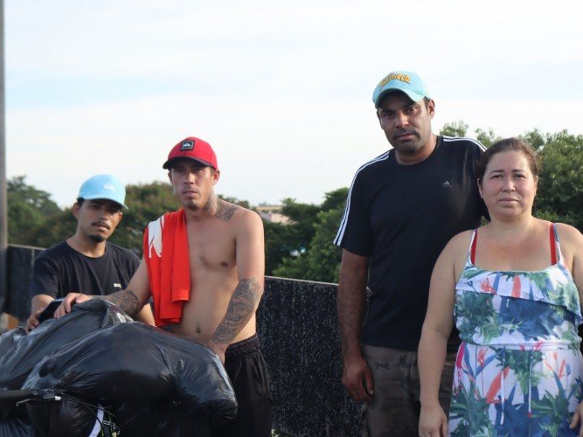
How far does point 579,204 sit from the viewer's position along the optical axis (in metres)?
7.30

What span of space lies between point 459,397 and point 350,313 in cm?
90

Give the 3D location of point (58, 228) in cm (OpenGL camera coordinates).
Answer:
(-620, -27, -2419)

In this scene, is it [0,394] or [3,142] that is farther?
[3,142]

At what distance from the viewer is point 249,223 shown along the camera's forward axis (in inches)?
166

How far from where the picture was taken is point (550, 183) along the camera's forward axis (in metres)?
7.36

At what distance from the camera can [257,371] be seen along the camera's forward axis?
4.28 meters

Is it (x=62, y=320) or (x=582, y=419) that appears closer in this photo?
(x=582, y=419)

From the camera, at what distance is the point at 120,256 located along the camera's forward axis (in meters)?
5.59

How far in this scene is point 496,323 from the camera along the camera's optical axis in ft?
10.3

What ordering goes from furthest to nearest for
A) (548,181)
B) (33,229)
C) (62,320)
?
(33,229), (548,181), (62,320)

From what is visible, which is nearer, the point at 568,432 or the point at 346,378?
the point at 568,432

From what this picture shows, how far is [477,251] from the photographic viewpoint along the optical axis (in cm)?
330

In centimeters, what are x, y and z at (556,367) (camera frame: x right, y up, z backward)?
(90, -51, -306)

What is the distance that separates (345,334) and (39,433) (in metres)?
1.45

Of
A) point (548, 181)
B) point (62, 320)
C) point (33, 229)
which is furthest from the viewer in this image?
point (33, 229)

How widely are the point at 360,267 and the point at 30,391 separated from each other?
1.58 meters

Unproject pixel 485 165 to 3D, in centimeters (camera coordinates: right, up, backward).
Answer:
(72, 20, -337)

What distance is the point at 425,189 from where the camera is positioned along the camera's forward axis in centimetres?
380

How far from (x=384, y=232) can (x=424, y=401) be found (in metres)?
0.82

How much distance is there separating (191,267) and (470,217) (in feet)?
4.34

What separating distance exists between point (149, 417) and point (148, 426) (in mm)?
35

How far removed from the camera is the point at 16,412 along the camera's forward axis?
3.35 meters
